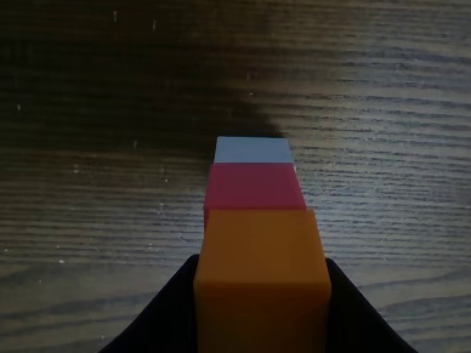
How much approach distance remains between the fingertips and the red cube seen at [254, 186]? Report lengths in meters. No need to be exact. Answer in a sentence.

The forward distance from the fingertips along the approach axis to the red cube seen at [254, 186] is 0.02 meters.

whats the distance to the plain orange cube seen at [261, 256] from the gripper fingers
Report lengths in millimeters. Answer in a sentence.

The plain orange cube seen at [261, 256] lies roughly 20 millimeters from the fingertips.

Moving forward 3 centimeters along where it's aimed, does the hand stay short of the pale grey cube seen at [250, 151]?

yes

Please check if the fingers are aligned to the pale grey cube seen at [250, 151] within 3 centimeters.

yes

